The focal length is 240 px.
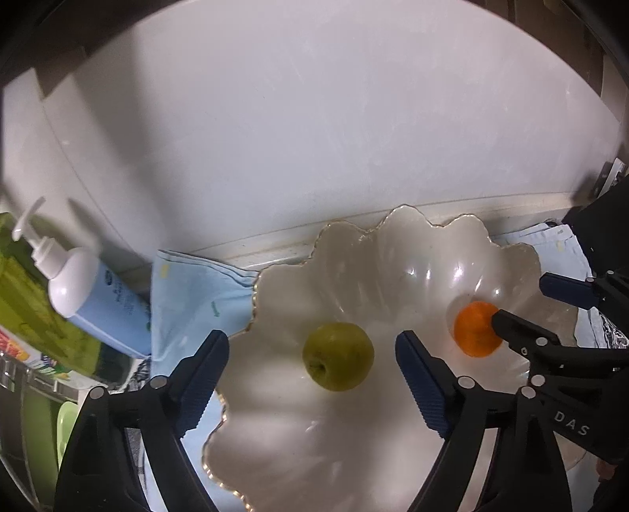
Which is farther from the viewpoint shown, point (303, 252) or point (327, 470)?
point (303, 252)

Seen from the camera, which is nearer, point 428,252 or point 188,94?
point 188,94

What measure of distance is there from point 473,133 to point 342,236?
14.2cm

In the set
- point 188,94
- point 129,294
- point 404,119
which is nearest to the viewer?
point 188,94

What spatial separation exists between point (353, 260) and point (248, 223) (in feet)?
0.286

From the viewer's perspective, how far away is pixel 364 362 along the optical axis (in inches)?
5.59

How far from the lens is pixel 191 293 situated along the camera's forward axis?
191 millimetres

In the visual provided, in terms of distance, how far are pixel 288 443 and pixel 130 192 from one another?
0.685 feet

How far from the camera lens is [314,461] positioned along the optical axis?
0.123 metres

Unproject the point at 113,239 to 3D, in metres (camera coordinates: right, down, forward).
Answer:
(-0.177, -0.017, 0.160)

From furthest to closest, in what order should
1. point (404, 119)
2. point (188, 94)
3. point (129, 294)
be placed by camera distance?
1. point (129, 294)
2. point (404, 119)
3. point (188, 94)

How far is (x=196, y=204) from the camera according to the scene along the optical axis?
16.1 centimetres

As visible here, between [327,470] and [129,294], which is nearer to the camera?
[327,470]

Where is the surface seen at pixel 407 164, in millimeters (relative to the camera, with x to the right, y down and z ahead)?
(71, -71, 167)

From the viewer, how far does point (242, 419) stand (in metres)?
0.119

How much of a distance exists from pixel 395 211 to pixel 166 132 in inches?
6.93

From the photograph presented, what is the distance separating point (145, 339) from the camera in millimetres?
177

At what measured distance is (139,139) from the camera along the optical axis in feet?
0.360

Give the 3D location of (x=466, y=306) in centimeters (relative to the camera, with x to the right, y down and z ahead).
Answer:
(12.3, 3.9, 16.6)

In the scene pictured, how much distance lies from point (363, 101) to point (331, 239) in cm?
10.1

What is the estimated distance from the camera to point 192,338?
19.8 centimetres

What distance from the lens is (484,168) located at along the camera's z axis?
6.97 inches

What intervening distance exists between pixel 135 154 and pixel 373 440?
25.7 centimetres
